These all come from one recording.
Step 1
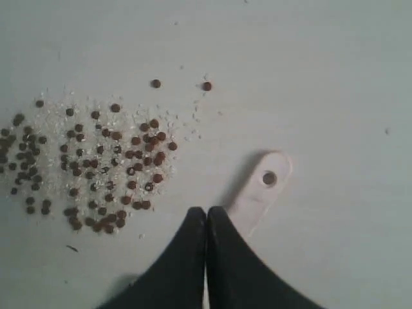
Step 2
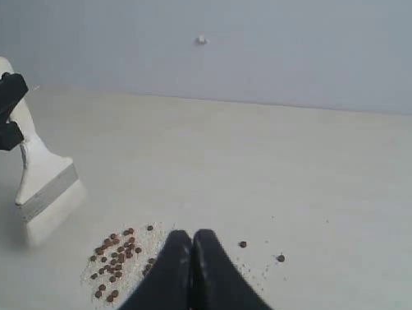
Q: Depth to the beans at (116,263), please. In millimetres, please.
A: 515 millimeters
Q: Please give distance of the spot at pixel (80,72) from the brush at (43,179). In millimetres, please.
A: 520 millimeters
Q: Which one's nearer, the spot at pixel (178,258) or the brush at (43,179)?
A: the spot at pixel (178,258)
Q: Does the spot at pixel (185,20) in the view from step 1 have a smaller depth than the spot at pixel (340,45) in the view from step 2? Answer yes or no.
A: yes
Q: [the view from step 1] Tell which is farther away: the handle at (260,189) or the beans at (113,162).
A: the beans
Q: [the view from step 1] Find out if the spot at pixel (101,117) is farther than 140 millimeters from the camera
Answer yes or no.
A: yes
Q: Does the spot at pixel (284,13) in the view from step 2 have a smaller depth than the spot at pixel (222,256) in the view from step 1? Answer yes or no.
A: no
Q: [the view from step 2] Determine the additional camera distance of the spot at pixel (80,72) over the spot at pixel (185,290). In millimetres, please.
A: 847 millimeters
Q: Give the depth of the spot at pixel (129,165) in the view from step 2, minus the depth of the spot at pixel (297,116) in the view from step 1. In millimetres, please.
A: 427 millimeters
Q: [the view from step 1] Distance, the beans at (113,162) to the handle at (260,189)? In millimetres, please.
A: 140 millimeters
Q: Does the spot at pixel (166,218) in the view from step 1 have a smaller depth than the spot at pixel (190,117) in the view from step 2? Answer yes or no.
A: yes
